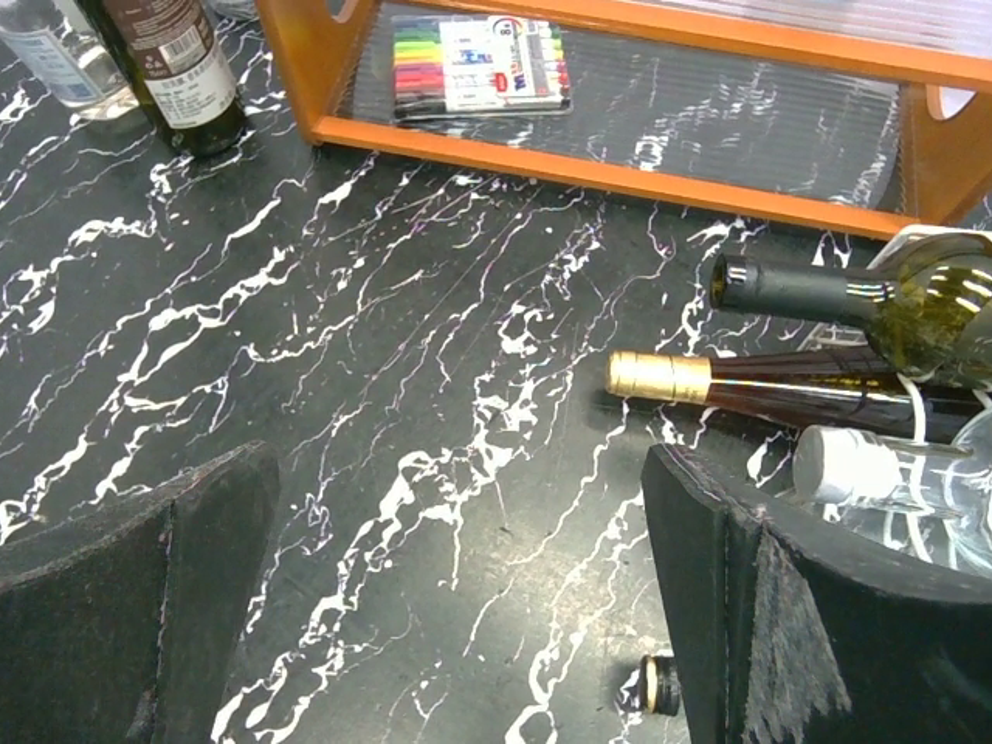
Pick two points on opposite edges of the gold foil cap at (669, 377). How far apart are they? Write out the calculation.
Actual size ≈ 6.3 cm
Opposite edges: (606, 372), (708, 381)
Apparent size = √((708 - 606)² + (381 - 372)²) = 102 px
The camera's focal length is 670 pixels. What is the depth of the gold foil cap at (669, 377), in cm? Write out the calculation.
Distance from the camera = focal length × actual size / apparent size = 670 × 6.3 / 102 = 41.4 cm
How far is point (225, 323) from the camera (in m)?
0.483
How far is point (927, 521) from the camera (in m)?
0.285
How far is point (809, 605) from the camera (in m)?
0.076
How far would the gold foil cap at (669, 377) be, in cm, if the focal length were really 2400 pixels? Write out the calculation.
Distance from the camera = focal length × actual size / apparent size = 2400 × 6.3 / 102 = 148.2 cm
